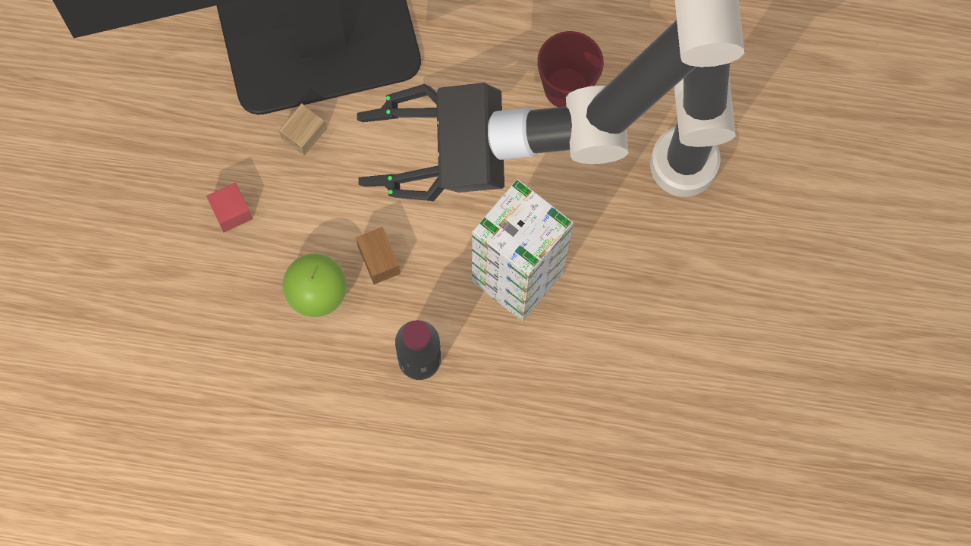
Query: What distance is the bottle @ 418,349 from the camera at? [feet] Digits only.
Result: 6.3
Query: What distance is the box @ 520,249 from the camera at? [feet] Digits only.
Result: 6.1
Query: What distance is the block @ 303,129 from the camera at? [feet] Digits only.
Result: 6.8
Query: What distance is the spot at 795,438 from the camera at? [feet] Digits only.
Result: 6.6
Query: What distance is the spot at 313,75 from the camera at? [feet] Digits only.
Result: 6.9
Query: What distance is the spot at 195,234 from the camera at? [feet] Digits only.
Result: 6.8
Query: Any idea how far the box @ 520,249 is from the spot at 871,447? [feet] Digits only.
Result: 1.6
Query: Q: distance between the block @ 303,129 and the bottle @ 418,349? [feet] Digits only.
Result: 1.1
